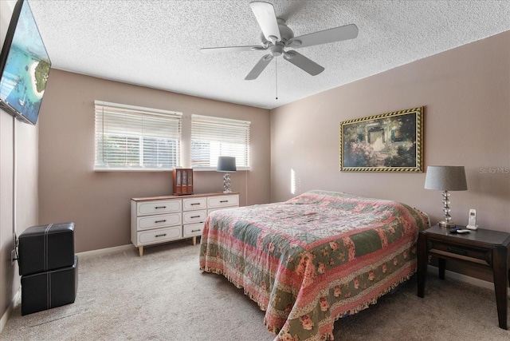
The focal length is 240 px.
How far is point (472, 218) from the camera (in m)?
2.365
